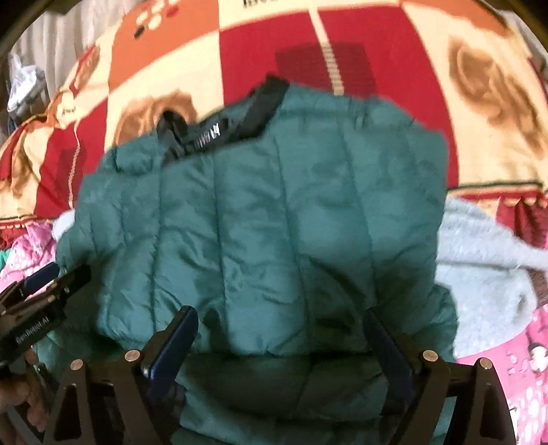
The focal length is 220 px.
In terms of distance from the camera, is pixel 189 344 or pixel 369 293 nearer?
pixel 189 344

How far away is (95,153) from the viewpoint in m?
0.32

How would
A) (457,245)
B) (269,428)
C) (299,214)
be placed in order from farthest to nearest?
(457,245) > (299,214) > (269,428)

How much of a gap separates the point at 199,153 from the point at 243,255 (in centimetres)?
14.9

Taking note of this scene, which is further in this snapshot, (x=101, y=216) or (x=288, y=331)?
(x=101, y=216)

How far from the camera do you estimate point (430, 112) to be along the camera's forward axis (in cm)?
18.6

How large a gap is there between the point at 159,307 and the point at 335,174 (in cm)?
14.6

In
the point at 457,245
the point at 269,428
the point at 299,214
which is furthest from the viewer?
the point at 457,245

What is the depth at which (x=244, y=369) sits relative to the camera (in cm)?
10.6

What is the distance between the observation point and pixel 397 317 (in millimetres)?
117

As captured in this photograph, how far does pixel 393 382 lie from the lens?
61 mm

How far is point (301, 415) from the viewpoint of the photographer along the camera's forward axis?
0.09 meters

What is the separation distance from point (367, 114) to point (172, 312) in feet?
0.75

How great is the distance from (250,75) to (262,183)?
0.18 meters

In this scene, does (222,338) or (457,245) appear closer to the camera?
(222,338)

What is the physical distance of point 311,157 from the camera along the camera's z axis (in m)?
0.15

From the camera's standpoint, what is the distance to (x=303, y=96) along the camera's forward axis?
20.0 centimetres

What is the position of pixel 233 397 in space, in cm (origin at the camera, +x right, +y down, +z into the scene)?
(-2.4, 10.0, 9.7)

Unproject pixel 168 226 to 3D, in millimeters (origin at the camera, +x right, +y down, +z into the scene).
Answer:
(-76, 1, 149)

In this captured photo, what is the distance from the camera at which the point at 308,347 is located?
0.11 meters

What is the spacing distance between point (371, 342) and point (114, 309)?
17.1 cm

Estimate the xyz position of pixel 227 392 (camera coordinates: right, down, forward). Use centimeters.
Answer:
(-2.8, 9.7, 9.9)

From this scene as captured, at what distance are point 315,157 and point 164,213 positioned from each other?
119mm
